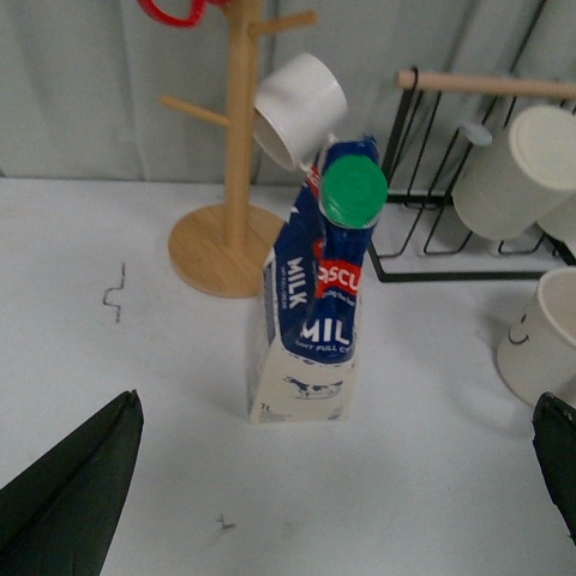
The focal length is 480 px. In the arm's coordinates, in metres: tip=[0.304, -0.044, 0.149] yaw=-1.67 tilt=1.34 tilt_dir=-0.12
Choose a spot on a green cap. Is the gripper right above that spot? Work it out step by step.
Green cap: pixel (353, 186)
Where the gripper would land: below the picture
Gap right in the picture ≈ 0.024 m
Gap up in the picture ≈ 0.131 m
Picture right, in the arm's axes = (cos(yaw), sin(yaw)) = (cos(-1.67), sin(-1.67)) = (-0.099, -0.995)
Picture up, in the arm's axes = (-sin(yaw), cos(yaw)) = (0.995, -0.099)
Move = gap right × picture right + gap up × picture up = 0.024 × (-0.099, -0.995) + 0.131 × (0.995, -0.099) = (0.128, -0.037) m
Target = tip + move = (0.304, -0.044) + (0.128, -0.037) = (0.432, -0.081) m
Distance to move = √(0.128² + (-0.037)²) = 0.133 m
Lined up (within 0.02 m)? 0.133 ≥ 0.02, so no
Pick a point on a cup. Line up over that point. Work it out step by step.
Cup: pixel (300, 102)
Where the gripper would land: below the picture
Gap right in the picture ≈ 0.009 m
Gap up in the picture ≈ 0.312 m
Picture right, in the arm's axes = (cos(yaw), sin(yaw)) = (cos(-1.67), sin(-1.67)) = (-0.099, -0.995)
Picture up, in the arm's axes = (-sin(yaw), cos(yaw)) = (0.995, -0.099)
Move = gap right × picture right + gap up × picture up = 0.009 × (-0.099, -0.995) + 0.312 × (0.995, -0.099) = (0.310, -0.040) m
Target = tip + move = (0.304, -0.044) + (0.310, -0.040) = (0.614, -0.084) m
Distance to move = √(0.310² + (-0.040)²) = 0.313 m
Lined up already (within 0.02 m)? 0.313 ≥ 0.02, so no
